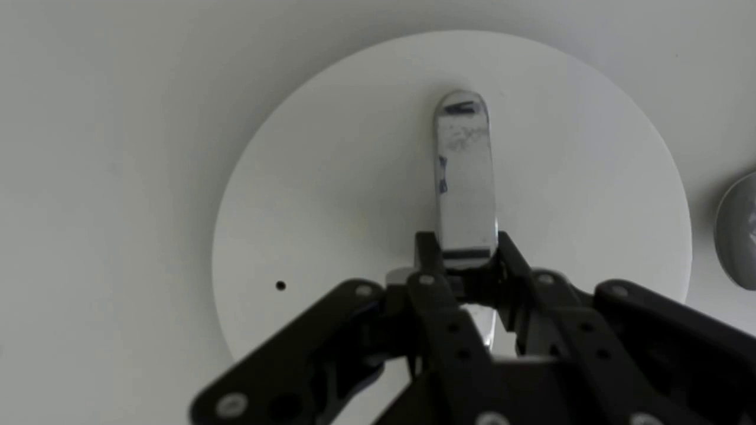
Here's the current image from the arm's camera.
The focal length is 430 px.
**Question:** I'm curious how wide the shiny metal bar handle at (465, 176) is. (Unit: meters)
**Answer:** Roughly 0.022 meters.

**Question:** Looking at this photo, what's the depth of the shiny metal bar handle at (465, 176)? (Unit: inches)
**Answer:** Approximately 6.5 inches.

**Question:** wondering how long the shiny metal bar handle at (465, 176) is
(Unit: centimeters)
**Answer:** 6.9 centimeters.

